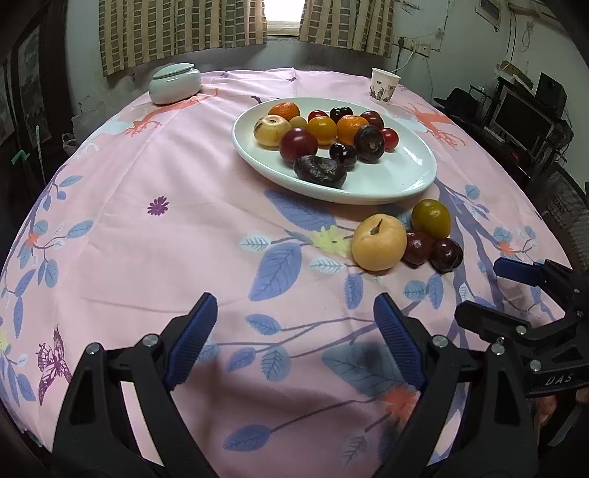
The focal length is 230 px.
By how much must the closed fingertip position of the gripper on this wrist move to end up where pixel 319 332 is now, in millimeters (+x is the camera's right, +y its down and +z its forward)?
(16, 28, 2)

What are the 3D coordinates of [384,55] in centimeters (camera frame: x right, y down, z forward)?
(45.0, -88.5, 80.0)

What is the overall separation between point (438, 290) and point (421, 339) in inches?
4.30

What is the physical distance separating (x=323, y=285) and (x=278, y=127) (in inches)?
7.25

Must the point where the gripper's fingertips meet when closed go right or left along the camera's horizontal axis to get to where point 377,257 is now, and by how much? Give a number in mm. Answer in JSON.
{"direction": "right", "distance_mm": 58}

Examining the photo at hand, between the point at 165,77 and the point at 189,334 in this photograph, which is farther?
the point at 165,77

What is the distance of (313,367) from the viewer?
118 mm

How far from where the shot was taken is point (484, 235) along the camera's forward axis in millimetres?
199

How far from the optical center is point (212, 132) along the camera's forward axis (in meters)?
0.294

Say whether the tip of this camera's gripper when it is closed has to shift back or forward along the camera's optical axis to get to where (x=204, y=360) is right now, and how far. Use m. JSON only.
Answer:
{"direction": "back", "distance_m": 0.018}

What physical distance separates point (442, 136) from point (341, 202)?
1.164 feet

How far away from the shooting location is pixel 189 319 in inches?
3.36

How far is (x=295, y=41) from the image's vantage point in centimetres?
83.2

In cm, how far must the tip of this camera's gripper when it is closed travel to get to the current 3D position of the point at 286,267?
3.4

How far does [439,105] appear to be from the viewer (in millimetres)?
1052

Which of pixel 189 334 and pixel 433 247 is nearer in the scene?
pixel 189 334

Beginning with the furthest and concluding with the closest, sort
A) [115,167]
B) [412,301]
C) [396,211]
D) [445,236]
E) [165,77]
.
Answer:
[165,77] > [115,167] > [396,211] > [445,236] > [412,301]

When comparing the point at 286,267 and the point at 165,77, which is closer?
the point at 286,267

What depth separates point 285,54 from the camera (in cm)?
88.5

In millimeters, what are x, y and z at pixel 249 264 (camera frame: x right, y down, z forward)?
(-33, 23, 163)

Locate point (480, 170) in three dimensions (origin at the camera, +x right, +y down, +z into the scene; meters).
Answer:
(0.335, -0.113, 0.293)

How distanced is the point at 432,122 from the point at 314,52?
2.817 feet

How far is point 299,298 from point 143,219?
0.541 ft

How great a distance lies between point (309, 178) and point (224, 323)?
0.133 m

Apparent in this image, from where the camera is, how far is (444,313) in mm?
142

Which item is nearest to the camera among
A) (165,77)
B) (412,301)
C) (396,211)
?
(412,301)

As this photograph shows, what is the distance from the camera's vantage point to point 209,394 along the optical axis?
9.8 centimetres
